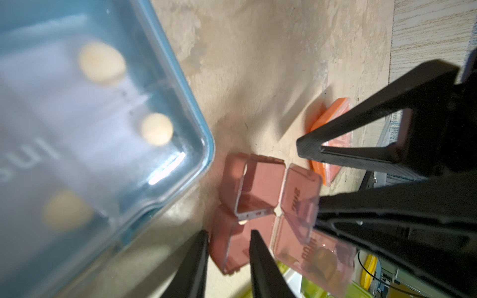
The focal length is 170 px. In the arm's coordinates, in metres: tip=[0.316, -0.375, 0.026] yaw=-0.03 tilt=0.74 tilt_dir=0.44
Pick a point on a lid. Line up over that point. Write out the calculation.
Lid: pixel (340, 107)
Spot straight below the gripper: (230, 238)
Gap right in the image: about 0.133 m
Gap up in the image: about 0.072 m
Image right, in the arm's axes = (cos(yaw), sin(yaw)) = (cos(-0.03), sin(-0.03)) = (1.000, -0.030)
Image up, in the arm's axes = (-sin(yaw), cos(yaw)) = (0.030, 1.000)
Move = gap right * image right + gap up * image up = 0.133 * (1.000, -0.030) + 0.072 * (0.030, 1.000) = (0.135, 0.068) m
Target = tip + move = (0.316, -0.375) + (0.135, 0.068) = (0.451, -0.307) m
Length of the move = sqrt(0.135^2 + 0.068^2) = 0.151 m
Already lined up (within 0.02 m)? 0.151 >= 0.02, so no
